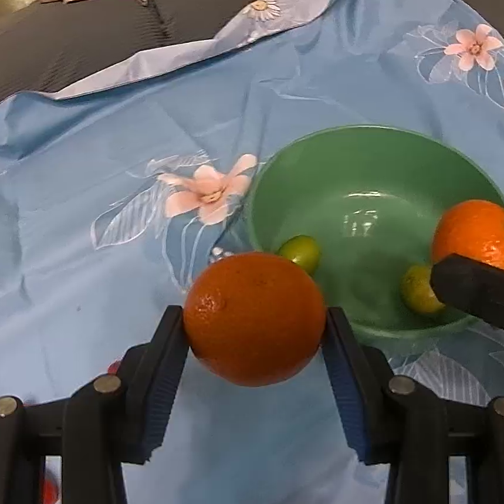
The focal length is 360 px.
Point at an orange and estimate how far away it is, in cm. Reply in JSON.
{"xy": [253, 311], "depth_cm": 9.9}
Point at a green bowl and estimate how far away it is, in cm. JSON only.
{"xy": [370, 192], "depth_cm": 34.1}
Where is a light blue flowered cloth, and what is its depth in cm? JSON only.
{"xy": [24, 242], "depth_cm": 33.2}
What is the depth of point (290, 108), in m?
0.470
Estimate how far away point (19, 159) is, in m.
0.464
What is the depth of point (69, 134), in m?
0.489
